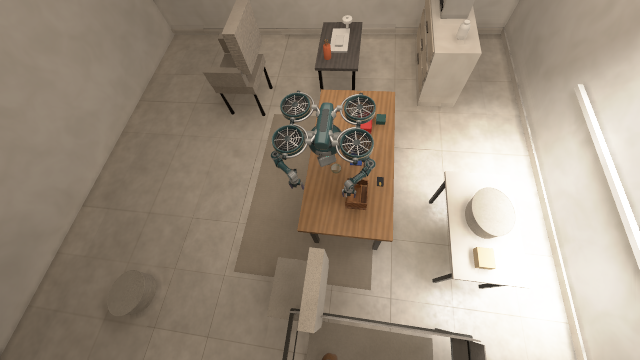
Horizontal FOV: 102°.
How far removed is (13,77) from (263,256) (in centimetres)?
317.5

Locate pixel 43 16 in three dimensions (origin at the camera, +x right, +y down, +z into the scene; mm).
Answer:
(-3065, -1813, 2901)

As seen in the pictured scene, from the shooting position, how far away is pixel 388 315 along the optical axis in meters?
2.584

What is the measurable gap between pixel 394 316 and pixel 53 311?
3.717 meters

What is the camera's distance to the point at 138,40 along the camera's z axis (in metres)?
4.121

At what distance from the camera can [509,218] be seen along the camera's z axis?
79.54 inches

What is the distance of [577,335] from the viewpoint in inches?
89.97

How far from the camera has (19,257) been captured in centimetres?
285.7

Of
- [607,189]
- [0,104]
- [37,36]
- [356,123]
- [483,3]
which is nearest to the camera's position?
[356,123]

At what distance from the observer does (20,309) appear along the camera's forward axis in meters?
2.902

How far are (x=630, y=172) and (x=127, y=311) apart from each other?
453.5cm

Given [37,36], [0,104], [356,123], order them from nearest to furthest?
[356,123]
[0,104]
[37,36]

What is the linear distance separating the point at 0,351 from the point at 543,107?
21.254 feet

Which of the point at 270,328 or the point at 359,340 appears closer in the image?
the point at 359,340

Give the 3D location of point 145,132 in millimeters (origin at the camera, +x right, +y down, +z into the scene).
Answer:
(-2612, -711, 3916)

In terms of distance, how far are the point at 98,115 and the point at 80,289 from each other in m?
2.239

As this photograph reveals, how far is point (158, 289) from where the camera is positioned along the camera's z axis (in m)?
2.906

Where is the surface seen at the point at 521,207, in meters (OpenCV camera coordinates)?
(2.242, 0.306, 2.911)

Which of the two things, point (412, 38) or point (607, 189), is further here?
point (412, 38)

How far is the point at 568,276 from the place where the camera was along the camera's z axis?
2.455 m

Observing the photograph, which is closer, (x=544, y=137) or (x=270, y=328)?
(x=270, y=328)

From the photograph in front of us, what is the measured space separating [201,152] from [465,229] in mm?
3325

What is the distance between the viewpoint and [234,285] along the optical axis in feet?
9.340
